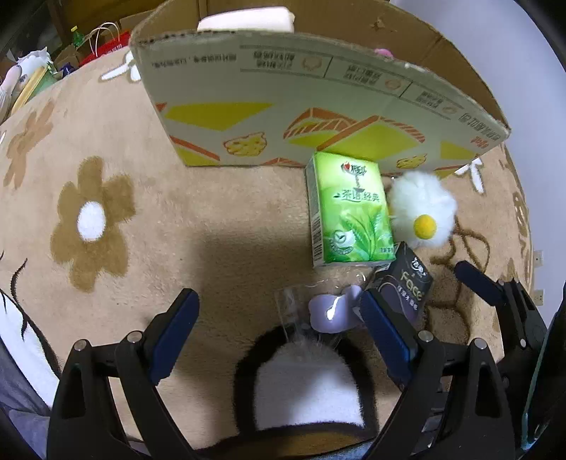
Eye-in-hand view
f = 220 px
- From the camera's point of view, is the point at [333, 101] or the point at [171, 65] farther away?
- The point at [333, 101]
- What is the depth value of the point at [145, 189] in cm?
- 14.2 centimetres
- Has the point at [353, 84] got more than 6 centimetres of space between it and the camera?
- Yes
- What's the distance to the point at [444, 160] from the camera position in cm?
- 13.4 centimetres
